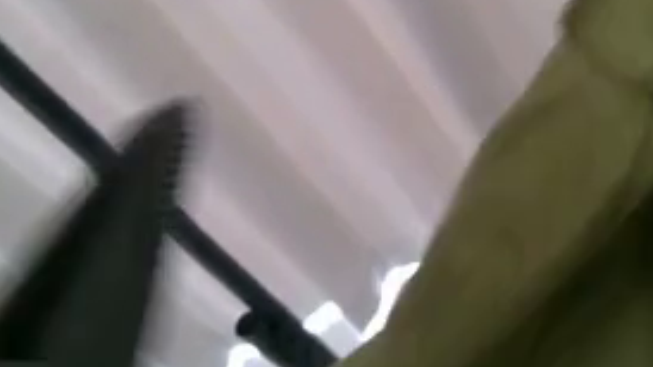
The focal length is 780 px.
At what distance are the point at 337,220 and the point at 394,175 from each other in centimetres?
14.3

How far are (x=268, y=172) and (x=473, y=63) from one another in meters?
0.39

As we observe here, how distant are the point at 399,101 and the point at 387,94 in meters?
0.03

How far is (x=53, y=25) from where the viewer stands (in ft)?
3.63

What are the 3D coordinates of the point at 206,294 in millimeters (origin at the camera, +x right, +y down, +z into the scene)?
(-228, 209, 1498)

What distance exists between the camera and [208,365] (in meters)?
1.64

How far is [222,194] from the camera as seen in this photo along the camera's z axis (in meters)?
1.34

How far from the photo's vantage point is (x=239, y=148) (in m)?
1.29

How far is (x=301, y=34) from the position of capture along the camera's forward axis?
3.790 feet

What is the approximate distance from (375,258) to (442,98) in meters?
0.38

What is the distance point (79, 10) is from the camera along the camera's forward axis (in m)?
1.10

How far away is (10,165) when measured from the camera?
4.154 feet

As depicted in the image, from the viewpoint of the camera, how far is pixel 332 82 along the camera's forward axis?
1.22 m

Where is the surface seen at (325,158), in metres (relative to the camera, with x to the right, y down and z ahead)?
(-0.001, -0.045, 1.316)

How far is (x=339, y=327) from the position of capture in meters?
1.53

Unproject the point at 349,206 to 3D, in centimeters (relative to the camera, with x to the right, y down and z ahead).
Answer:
(4.2, 3.8, 139.0)
